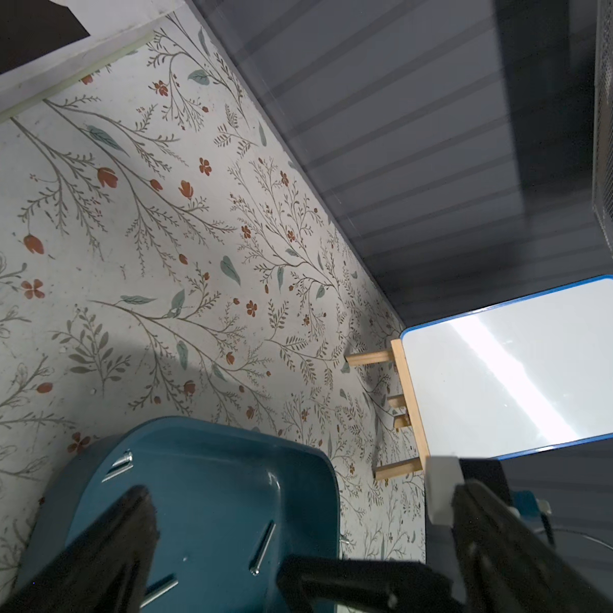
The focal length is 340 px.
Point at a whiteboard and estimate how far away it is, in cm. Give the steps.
Location: (524, 371)
Edges: (509, 301), (544, 450)
Apparent size = √((544 - 509)² + (450 - 301)²) = 153 px
Real size ≈ 20.3 cm
Distance from the camera = focal length · real size / apparent size = 340 · 20.3 / 153 = 45.1 cm
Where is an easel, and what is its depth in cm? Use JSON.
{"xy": [405, 401], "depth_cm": 48.5}
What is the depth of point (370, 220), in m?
0.604
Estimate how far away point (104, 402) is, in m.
0.226
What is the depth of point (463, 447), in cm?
49.8
